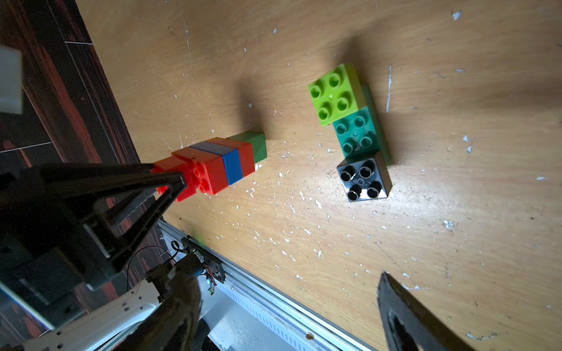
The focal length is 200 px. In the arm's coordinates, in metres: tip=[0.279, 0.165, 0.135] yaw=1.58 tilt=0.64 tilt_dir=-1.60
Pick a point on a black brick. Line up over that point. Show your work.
Black brick: at (363, 179)
Where the gripper would land: (352, 201)
Error right in the image ≈ 0.006 m
Error up in the image ≈ 0.019 m
Image right, in the arm's axes = (cos(yaw), sin(yaw)) = (cos(1.58), sin(1.58)) = (-0.009, 1.000)
Image up, in the arm's axes = (-sin(yaw), cos(yaw)) = (-1.000, -0.009)
Move = error right × image right + error up × image up = 0.006 × (-0.009, 1.000) + 0.019 × (-1.000, -0.009) = (-0.019, 0.006) m
Target = tip + move = (0.279, 0.165) + (-0.019, 0.006) = (0.260, 0.171) m
Length of the move = √((-0.019)² + 0.006²) = 0.01992 m
Lined up before moving (within 0.02 m)? 0.01992 < 0.02, so yes
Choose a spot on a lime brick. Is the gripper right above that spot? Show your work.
Lime brick: at (334, 94)
Where the gripper would land: (352, 201)
Error right in the image ≈ -0.024 m
Error up in the image ≈ 0.074 m
Image right, in the arm's axes = (cos(yaw), sin(yaw)) = (cos(1.58), sin(1.58)) = (-0.009, 1.000)
Image up, in the arm's axes = (-sin(yaw), cos(yaw)) = (-1.000, -0.009)
Move = error right × image right + error up × image up = -0.024 × (-0.009, 1.000) + 0.074 × (-1.000, -0.009) = (-0.074, -0.025) m
Target = tip + move = (0.279, 0.165) + (-0.074, -0.025) = (0.205, 0.140) m
Length of the move = √((-0.074)² + (-0.025)²) = 0.078 m
Lined up (within 0.02 m)? 0.078 ≥ 0.02, so no
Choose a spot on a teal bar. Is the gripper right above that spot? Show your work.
Teal bar: at (357, 134)
Where the gripper would land: (352, 201)
Error right in the image ≈ -0.009 m, ignoring height (the point only appears right of the landing spot because of the viewpoint)
Error up in the image ≈ 0.045 m
Image right, in the arm's axes = (cos(yaw), sin(yaw)) = (cos(1.58), sin(1.58)) = (-0.009, 1.000)
Image up, in the arm's axes = (-sin(yaw), cos(yaw)) = (-1.000, -0.009)
Move = error right × image right + error up × image up = -0.009 × (-0.009, 1.000) + 0.045 × (-1.000, -0.009) = (-0.045, -0.009) m
Target = tip + move = (0.279, 0.165) + (-0.045, -0.009) = (0.234, 0.156) m
Length of the move = √((-0.045)² + (-0.009)²) = 0.046 m
Lined up (within 0.02 m)? 0.046 ≥ 0.02, so no
